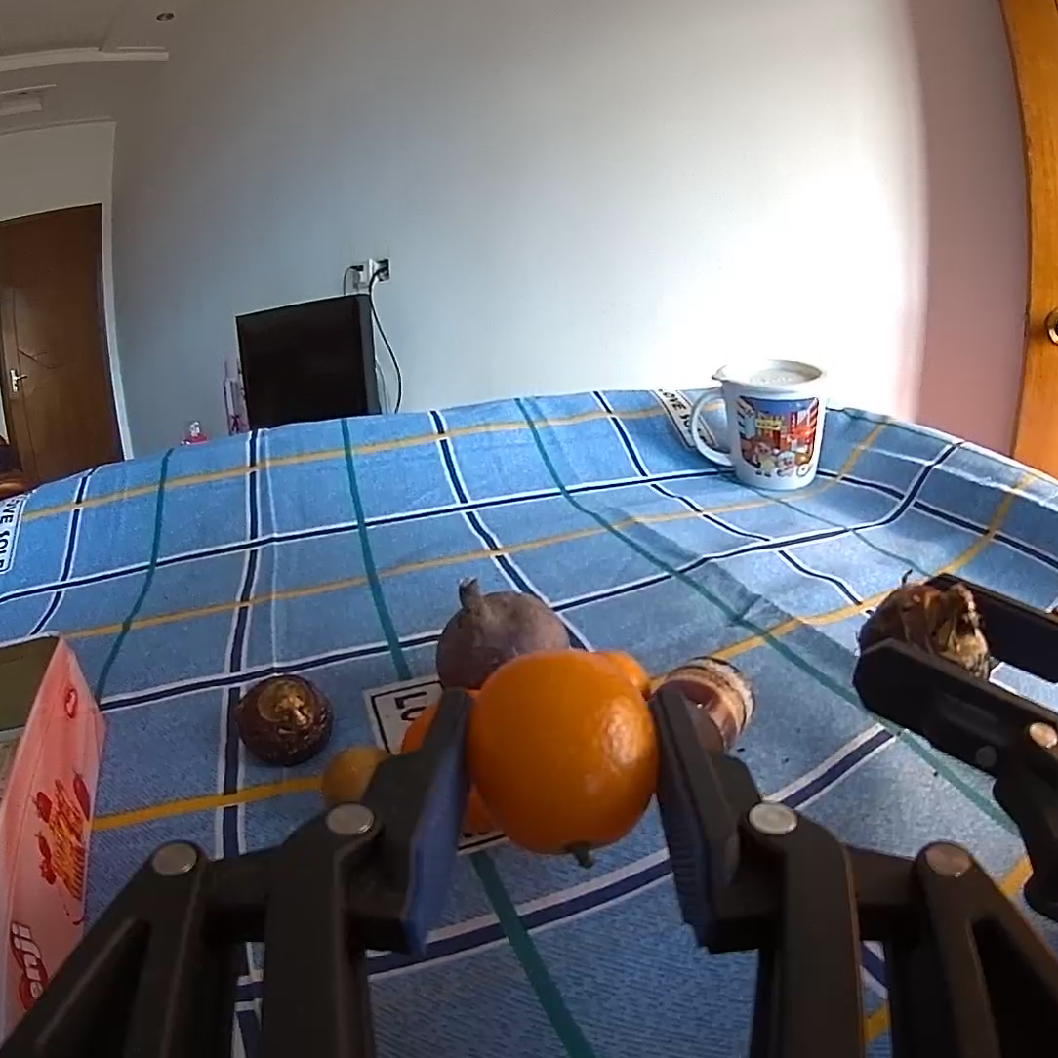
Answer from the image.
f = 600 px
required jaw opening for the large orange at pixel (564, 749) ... 3.3 centimeters
